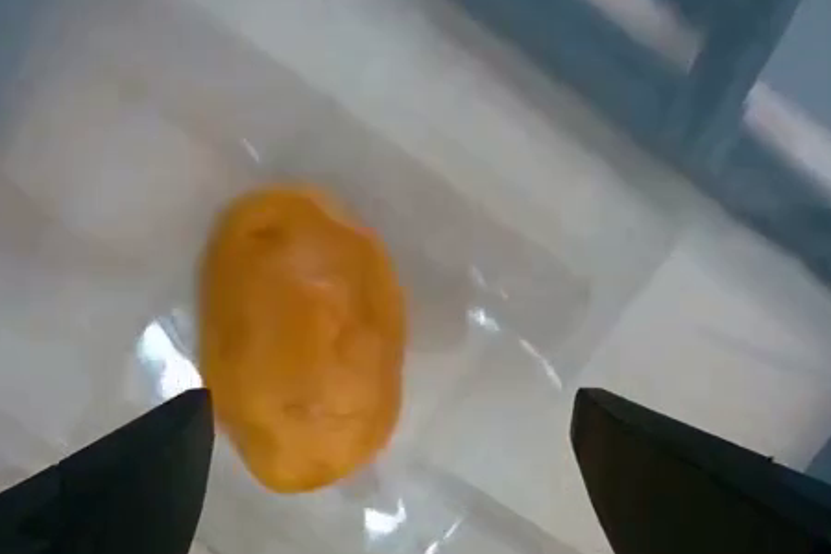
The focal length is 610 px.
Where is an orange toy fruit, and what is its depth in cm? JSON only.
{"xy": [303, 325], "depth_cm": 16.6}
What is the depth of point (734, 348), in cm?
23.4
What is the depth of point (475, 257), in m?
0.23
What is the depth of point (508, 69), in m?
0.22
